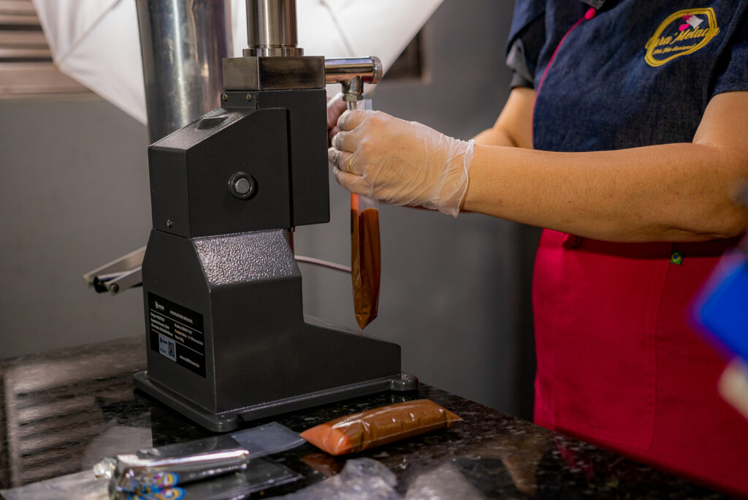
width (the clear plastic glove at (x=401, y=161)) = 3.4 in.
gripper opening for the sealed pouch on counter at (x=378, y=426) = 1.3 in.
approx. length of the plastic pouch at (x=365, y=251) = 8.9 in.
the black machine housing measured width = 9.9 in.
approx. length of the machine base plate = 10.7 in.
